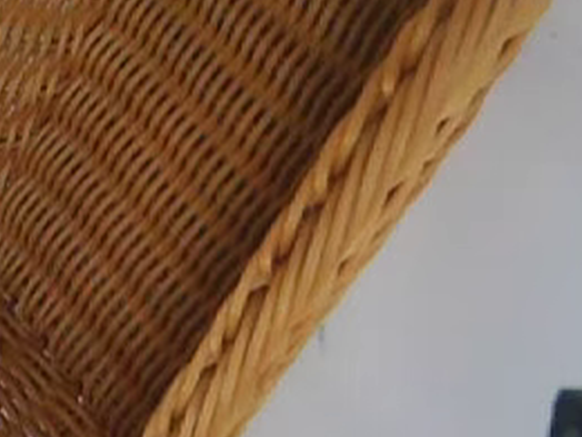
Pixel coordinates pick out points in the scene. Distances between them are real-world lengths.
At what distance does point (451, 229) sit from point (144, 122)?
108 mm

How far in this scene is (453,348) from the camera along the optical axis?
29.3 cm

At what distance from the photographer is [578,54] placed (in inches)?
10.66

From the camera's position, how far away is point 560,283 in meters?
0.277

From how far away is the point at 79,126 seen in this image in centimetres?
36.5

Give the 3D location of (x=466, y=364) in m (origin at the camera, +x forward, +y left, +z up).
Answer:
(0.292, -0.044, -0.036)

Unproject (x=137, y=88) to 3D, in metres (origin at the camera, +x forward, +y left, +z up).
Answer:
(0.352, 0.047, 0.040)

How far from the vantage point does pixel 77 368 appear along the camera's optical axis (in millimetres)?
372

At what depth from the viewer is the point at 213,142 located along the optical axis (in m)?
0.335

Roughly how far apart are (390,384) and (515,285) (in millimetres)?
44

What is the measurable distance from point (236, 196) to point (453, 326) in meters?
0.075

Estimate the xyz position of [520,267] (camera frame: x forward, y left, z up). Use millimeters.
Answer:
(282, -55, -12)

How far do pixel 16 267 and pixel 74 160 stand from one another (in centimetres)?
4.6

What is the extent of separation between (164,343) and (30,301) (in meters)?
0.059

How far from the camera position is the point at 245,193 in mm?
330

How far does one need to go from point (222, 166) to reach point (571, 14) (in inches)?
4.33

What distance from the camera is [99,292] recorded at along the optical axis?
0.365 metres

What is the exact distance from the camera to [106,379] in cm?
36.6
